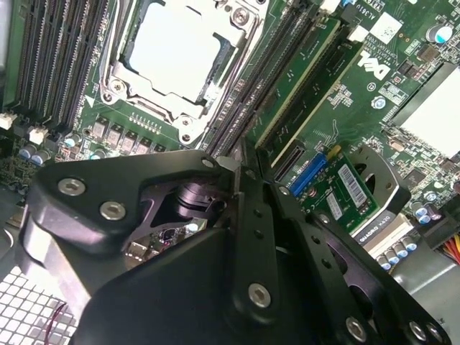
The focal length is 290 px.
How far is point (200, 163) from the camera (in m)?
0.115
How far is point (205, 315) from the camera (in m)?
0.061
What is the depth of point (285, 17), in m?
0.152
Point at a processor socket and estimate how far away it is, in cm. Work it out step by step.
Pixel: (181, 55)
Endpoints: (126, 20), (236, 78)
Span in the image = √((236 - 126)² + (78 - 20)²) = 124 px
Real span ≈ 6.8 cm
Depth = focal length × real span / span in the image = 290 × 6.8 / 124 = 15.9 cm
